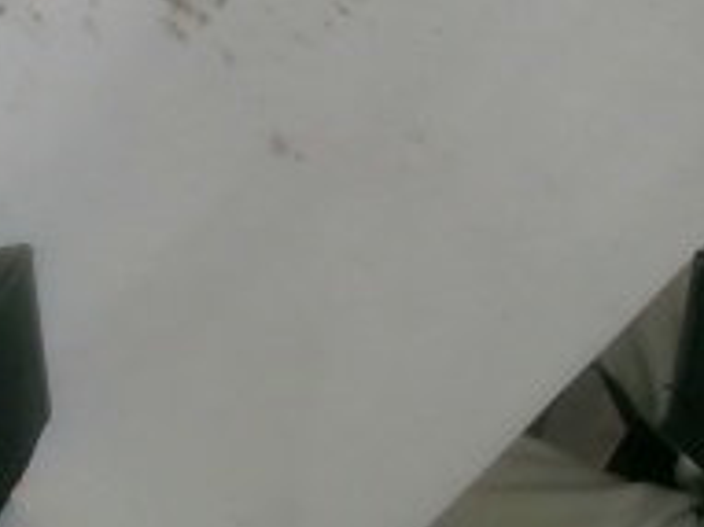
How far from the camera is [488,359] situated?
35.5 centimetres

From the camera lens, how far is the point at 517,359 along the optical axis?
356 mm

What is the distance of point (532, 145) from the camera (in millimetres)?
355

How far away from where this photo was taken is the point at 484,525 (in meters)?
0.484

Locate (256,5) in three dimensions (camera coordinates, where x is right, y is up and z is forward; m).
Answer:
(-0.042, 0.112, 0.346)

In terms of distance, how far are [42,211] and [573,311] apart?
9.28 inches

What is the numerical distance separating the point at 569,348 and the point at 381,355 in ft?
0.268

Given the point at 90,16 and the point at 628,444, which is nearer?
the point at 90,16

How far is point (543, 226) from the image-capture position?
356mm

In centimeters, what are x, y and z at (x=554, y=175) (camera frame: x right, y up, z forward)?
(8.7, 3.8, 35.6)

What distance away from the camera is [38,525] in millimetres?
342

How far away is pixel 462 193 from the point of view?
0.353 m

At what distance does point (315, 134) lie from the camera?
1.143 ft

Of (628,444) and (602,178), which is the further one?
(628,444)

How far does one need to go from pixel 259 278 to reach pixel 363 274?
0.045 m

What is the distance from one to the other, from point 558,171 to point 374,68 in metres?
0.092

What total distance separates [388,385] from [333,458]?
4.0 cm

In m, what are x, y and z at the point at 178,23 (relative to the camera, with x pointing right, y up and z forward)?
(-0.076, 0.105, 0.344)

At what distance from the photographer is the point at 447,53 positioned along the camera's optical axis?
0.352 metres

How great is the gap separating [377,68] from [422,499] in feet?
0.621
